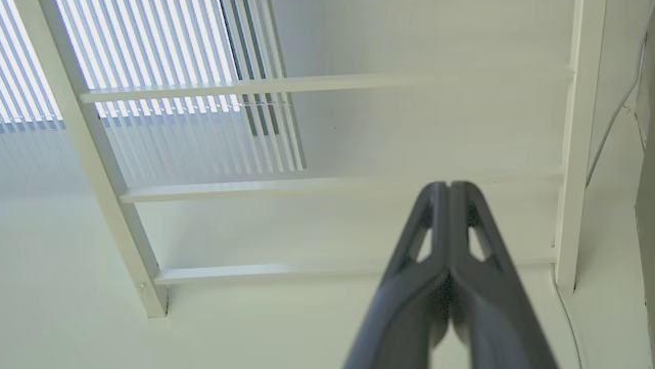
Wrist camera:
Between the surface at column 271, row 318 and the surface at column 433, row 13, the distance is 718 mm.
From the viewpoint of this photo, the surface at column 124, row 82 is 1009 mm away.
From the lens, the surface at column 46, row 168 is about 1325 mm away.
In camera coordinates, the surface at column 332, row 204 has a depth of 1127 mm.
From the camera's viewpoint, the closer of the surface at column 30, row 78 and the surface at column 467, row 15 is the surface at column 467, row 15.
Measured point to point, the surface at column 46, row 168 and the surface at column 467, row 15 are 1046 mm apart.
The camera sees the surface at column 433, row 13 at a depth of 977 mm.
